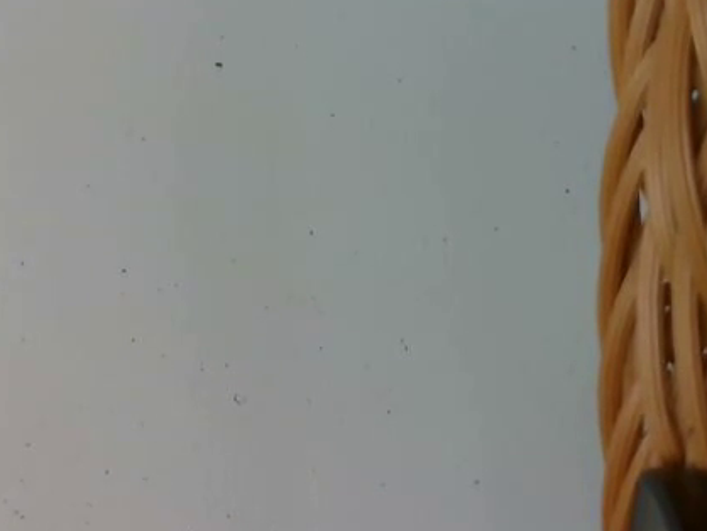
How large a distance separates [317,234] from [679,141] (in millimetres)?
156

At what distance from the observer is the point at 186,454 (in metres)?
0.252

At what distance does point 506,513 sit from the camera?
0.929 feet

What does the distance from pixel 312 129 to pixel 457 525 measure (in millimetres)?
112

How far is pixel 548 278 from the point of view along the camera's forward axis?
0.281 metres

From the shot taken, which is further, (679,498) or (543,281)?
(543,281)

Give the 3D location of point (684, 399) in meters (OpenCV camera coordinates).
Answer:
(0.036, 0.015, 0.113)

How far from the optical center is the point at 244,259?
0.833ft

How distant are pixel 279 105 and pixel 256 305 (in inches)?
1.95

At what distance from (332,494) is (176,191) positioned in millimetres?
87

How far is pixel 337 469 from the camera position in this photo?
0.874 ft

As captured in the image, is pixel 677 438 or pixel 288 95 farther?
pixel 288 95

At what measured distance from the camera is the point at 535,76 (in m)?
0.275

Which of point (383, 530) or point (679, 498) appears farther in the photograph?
point (383, 530)

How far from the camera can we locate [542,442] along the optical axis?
0.285 metres

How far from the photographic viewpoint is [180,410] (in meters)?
0.251

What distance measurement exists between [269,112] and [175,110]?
2.3 cm

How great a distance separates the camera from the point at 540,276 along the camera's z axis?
0.280 m

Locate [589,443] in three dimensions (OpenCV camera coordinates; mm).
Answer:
(66, 50, 289)

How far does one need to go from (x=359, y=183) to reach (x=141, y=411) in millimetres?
77

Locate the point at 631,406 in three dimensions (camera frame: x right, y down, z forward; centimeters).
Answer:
(3.3, 1.7, 12.4)
